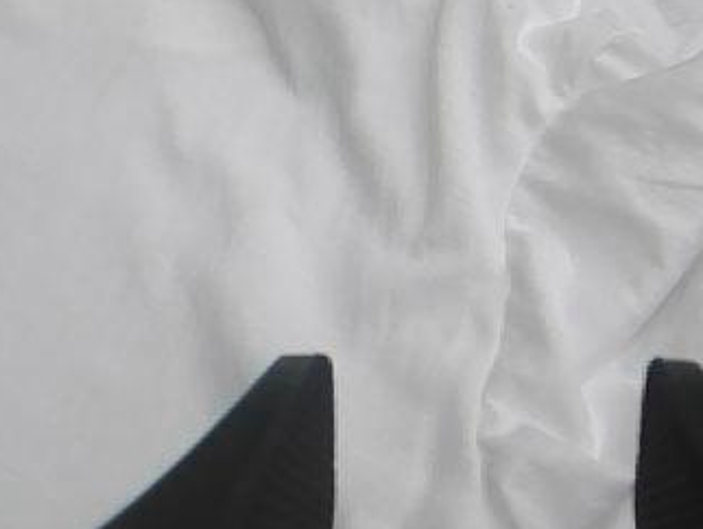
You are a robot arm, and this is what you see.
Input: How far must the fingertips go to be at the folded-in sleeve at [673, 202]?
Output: 22.3 centimetres
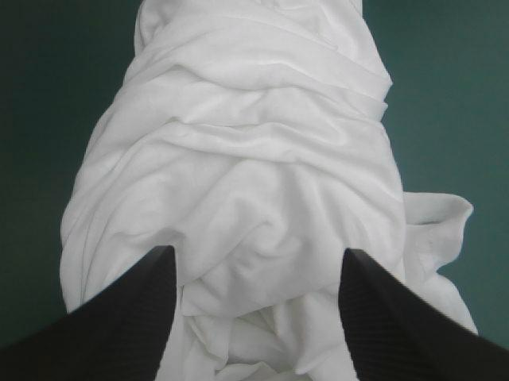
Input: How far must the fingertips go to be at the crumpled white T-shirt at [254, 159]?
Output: 8.9 centimetres
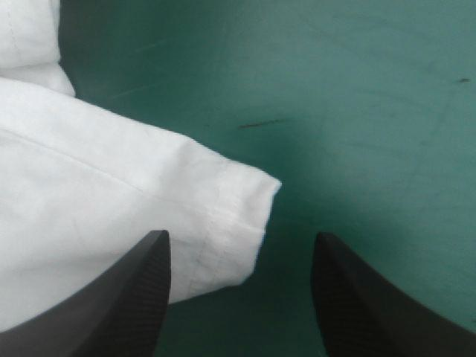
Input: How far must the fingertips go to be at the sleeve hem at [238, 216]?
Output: 1.8 centimetres
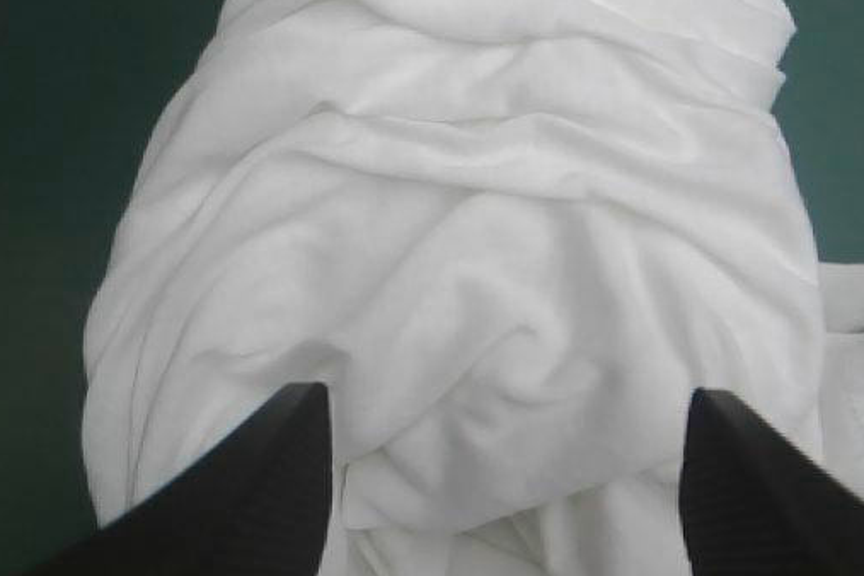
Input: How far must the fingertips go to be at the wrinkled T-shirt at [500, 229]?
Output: 8.3 centimetres
